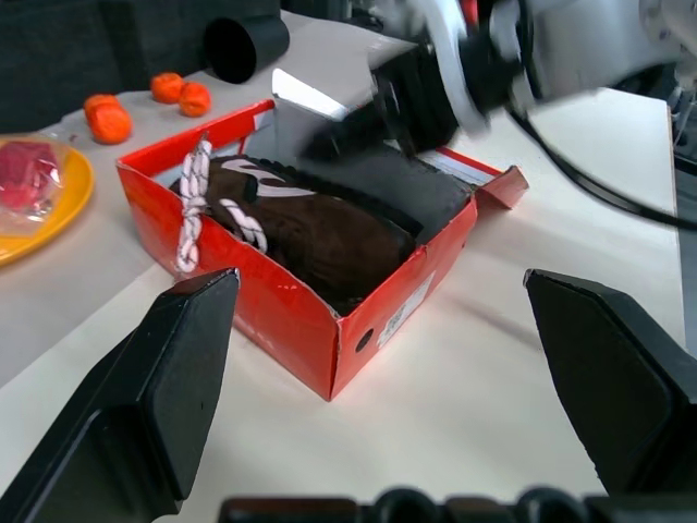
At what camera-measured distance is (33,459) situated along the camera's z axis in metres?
0.05

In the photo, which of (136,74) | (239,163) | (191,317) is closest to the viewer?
(191,317)

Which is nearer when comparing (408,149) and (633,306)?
(633,306)

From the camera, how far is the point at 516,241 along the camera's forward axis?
364 mm

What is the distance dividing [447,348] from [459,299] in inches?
1.82

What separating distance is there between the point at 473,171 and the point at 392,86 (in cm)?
14.2

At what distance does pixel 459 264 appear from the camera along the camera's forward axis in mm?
337

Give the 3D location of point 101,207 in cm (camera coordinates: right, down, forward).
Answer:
(-22.0, -5.0, 38.1)

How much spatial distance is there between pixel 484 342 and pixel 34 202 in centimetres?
36.2

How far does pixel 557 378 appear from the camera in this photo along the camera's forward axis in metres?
0.09

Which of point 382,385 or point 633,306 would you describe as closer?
point 633,306

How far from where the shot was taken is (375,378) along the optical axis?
0.26 meters

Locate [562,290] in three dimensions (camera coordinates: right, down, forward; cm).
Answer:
(4.4, 0.6, 8.8)

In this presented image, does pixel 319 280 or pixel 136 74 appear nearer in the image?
pixel 319 280

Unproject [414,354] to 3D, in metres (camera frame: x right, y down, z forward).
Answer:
(0.042, 0.058, 0.273)

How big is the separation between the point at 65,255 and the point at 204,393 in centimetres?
32.4

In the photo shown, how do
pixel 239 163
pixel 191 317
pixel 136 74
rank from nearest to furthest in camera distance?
pixel 191 317 → pixel 239 163 → pixel 136 74

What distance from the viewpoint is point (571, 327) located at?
0.09 meters

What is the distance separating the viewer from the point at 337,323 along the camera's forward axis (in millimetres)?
204

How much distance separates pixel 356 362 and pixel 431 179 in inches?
5.41

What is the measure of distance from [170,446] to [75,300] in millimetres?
287

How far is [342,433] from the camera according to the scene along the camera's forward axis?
0.23 metres

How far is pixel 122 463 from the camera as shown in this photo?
6.1 centimetres
